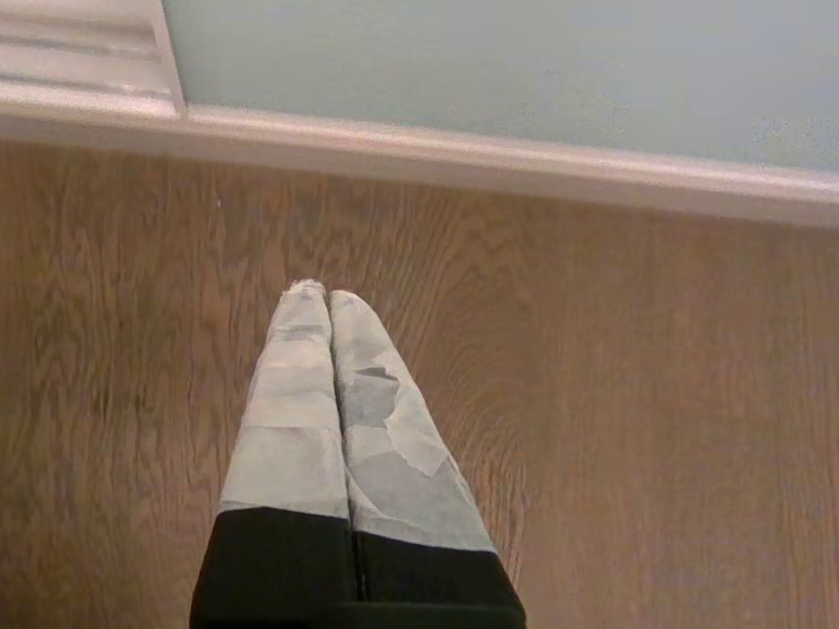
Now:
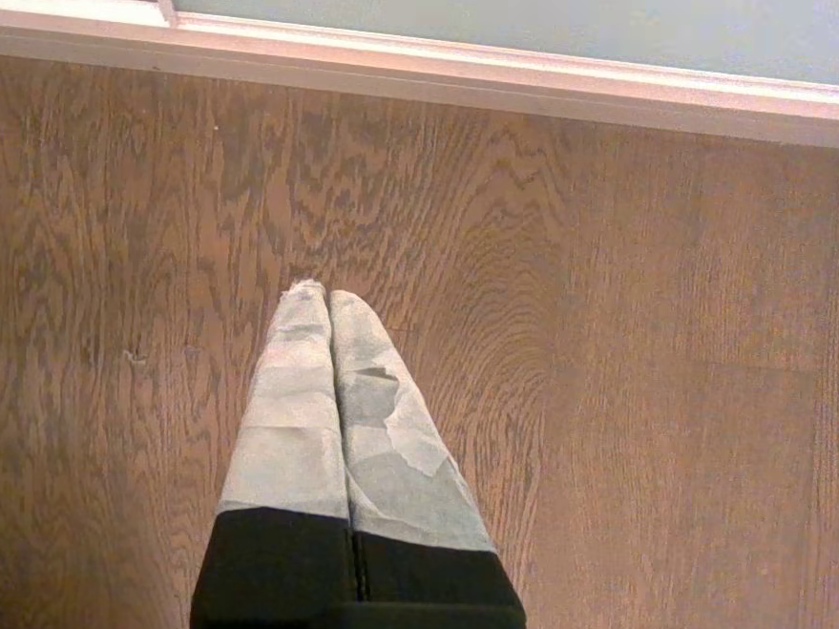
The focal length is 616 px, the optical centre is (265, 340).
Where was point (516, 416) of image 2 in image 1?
[499, 463]
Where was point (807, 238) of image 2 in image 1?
[750, 299]
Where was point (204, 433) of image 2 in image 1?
[205, 482]
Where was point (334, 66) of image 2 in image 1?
[322, 151]
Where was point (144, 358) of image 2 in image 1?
[150, 410]
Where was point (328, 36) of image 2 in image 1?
[317, 125]
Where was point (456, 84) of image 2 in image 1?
[429, 166]
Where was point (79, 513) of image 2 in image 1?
[84, 560]
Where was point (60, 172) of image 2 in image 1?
[78, 242]
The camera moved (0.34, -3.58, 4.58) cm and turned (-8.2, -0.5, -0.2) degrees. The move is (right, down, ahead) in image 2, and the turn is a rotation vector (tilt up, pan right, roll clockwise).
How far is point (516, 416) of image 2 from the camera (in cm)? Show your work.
Same point in image 1: (499, 463)
Lens distortion: small
Corrected for the turn = (499, 463) rotated by (8.2, 0.5, 0.2) degrees = (501, 374)
Parallax in y = 374 − 416 = -42 px
Pixels from centre = 374 − 340 = 34 px
Depth = (focal length × move down − pixels from centre × move ahead) / parallax = (616 × (-3.58) − 34 × 4.58) / (-42) = (-2205.28 − 155.72) / (-42) = -2361 / (-42) = 56.2 cm
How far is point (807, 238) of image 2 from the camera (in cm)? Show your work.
Same point in image 1: (750, 299)
Lens distortion: too large to triangulate
Depth by eye ≈ 57.8 cm
